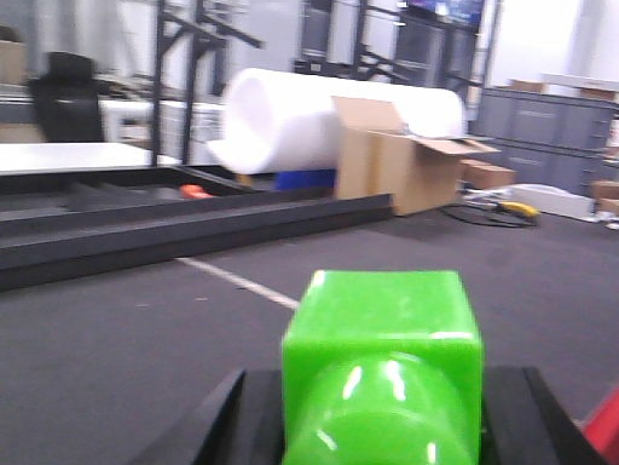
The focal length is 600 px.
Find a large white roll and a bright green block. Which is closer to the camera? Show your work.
Large white roll: at (304, 119), depth ≈ 193.5 cm
Bright green block: at (381, 361), depth ≈ 9.7 cm
Depths: 9.7 < 193.5
Closer: bright green block
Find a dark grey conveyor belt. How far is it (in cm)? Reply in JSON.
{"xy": [122, 350], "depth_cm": 86.2}
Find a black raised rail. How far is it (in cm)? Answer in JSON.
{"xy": [183, 228], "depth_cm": 123.6}
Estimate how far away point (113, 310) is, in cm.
98.7
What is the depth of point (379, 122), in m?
2.047
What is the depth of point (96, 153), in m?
2.557
